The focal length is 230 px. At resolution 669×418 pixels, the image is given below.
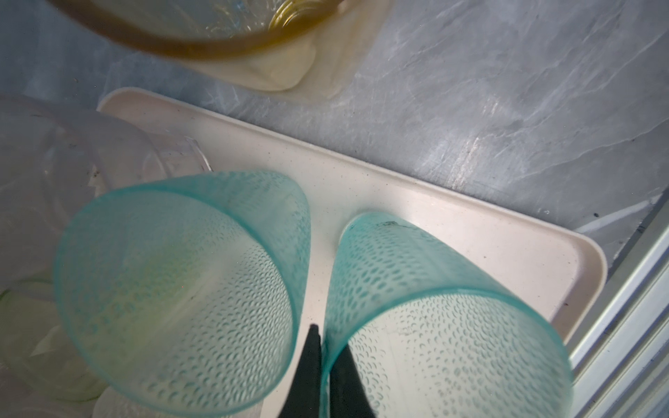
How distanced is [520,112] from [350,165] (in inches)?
4.72

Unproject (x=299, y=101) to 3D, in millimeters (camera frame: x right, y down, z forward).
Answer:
(-19, -68, 167)

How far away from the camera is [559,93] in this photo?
0.508 ft

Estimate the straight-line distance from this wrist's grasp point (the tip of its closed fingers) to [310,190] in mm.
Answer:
105

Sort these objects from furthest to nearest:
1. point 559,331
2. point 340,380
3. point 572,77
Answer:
point 559,331
point 572,77
point 340,380

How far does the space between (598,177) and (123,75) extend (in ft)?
1.139

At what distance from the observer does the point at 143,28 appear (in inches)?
6.44

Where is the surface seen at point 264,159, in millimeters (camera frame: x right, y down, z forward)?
(-46, -32, 175)

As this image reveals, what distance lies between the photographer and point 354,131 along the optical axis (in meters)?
0.169

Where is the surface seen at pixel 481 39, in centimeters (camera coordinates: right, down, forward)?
(10.0, -10.0, 15.1)

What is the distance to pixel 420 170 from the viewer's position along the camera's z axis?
17.2cm

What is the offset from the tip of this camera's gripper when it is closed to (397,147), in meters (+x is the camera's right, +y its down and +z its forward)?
(0.052, -0.089, 0.076)

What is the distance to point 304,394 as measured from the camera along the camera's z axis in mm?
62

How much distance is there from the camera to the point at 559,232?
16.7 centimetres

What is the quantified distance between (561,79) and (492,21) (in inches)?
2.30

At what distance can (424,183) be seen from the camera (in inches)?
6.47

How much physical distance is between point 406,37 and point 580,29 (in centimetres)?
10.7

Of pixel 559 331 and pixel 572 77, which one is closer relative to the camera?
pixel 572 77

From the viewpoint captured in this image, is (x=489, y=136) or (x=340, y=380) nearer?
(x=340, y=380)

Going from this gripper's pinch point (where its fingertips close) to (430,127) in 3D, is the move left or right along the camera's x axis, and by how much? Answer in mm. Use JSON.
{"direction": "right", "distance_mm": 74}

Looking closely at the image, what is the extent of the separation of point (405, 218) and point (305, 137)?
3.70 inches

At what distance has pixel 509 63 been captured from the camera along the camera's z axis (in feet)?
0.502

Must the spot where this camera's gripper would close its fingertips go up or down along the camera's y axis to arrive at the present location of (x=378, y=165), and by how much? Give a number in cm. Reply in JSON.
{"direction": "up", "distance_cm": 7.8}

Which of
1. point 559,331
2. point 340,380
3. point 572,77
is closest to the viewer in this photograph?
point 340,380

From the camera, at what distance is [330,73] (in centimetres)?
16.2

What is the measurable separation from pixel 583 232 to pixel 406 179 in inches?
5.54
